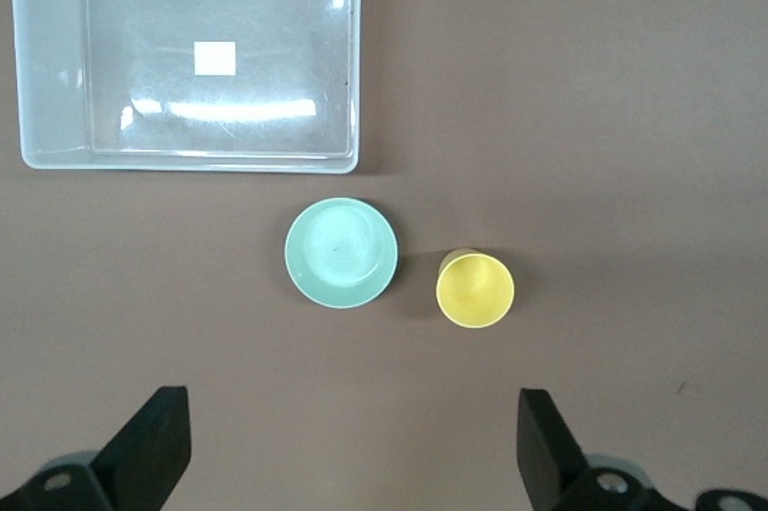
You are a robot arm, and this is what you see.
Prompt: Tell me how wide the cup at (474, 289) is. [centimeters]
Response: 8.0

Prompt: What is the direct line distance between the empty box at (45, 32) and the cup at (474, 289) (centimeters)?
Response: 51.1

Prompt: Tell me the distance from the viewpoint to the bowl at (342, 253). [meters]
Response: 0.639

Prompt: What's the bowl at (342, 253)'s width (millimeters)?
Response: 124

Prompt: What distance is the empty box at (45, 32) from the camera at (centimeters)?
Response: 55.3

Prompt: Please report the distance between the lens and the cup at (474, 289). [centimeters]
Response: 60.5

